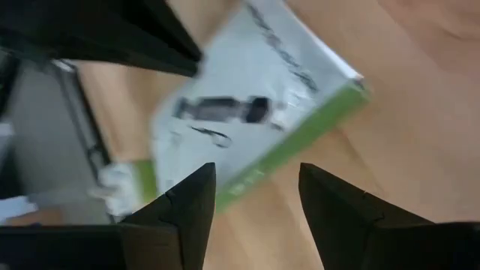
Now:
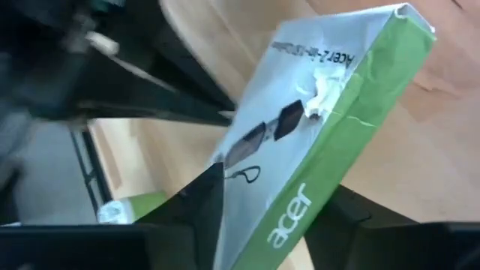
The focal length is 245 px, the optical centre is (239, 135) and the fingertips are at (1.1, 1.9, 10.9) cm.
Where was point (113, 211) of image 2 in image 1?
[115, 173]
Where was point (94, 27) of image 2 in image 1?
out of view
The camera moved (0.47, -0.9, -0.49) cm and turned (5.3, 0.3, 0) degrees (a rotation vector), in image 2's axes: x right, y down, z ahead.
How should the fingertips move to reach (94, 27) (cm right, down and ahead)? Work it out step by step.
Match in image 1: out of view, so can't triangulate
Estimated depth ~ 10.1 cm
Right of the camera = (x - centre x) * depth / focal length = (94 - 239) * 10.1 / 245 = -6.0 cm
Down from the camera = (y - centre y) * depth / focal length = (27 - 135) * 10.1 / 245 = -4.5 cm
Offset = (right, down, depth) - fingertips = (-6.0, -4.5, 10.1) - (1.1, 1.9, 10.9) = (-7.1, -6.4, -0.8) cm
Would closing now pinch that exact spot? no
